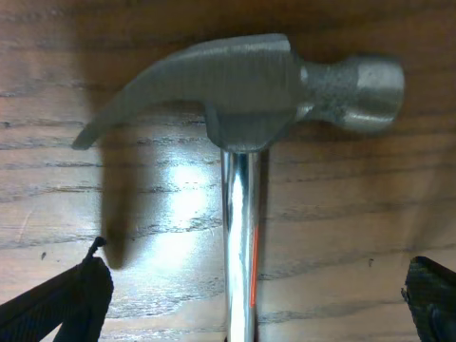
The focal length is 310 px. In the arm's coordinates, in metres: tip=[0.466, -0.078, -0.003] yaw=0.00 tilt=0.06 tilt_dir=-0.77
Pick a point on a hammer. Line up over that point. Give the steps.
Hammer: at (263, 90)
Spot straight below the gripper: (254, 278)
Gap right in the image ≈ 0.002 m
Gap up in the image ≈ 0.060 m
Image right, in the arm's axes = (cos(yaw), sin(yaw)) = (cos(0.00), sin(0.00)) = (1.000, 0.000)
Image up, in the arm's axes = (-sin(yaw), cos(yaw)) = (0.000, 1.000)
Move = gap right × image right + gap up × image up = 0.002 × (1.000, 0.000) + 0.060 × (0.000, 1.000) = (0.002, 0.060) m
New position = tip + move = (0.466, -0.078) + (0.002, 0.060) = (0.468, -0.018) m
Length of the move = √(0.002² + 0.060²) = 0.060 m
Lined up before moving (within 0.02 m)? 0.060 ≥ 0.02, so no
